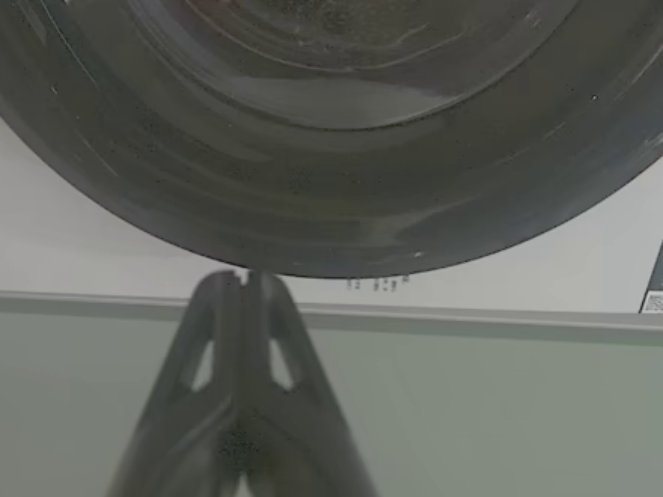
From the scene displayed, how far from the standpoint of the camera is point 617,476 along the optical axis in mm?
701

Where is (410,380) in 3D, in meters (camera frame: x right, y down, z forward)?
(0.068, 0.114, 0.652)

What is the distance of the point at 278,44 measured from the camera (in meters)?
0.529

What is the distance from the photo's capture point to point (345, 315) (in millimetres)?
623

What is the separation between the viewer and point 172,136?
48.8cm

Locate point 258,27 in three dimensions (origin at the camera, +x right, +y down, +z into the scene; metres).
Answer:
(-0.053, -0.160, 0.535)

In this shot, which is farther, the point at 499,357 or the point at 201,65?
the point at 499,357

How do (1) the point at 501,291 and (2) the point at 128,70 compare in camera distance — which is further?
(1) the point at 501,291

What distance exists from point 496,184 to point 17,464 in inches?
22.76

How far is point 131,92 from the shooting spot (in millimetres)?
474

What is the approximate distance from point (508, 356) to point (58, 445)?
1.474 feet

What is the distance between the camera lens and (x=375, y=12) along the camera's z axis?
0.509 meters

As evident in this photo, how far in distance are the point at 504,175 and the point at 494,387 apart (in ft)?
0.761

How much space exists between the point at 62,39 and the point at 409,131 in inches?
8.98

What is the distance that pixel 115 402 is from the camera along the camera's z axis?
69.0cm

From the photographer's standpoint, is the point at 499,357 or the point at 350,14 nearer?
the point at 350,14

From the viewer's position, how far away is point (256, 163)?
1.642ft

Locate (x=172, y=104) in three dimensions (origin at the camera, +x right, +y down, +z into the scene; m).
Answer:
(-0.105, -0.096, 0.484)

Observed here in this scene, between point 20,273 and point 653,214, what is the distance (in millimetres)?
485

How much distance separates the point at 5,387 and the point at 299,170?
1.289 feet

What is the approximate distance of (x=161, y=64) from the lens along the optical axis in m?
0.478
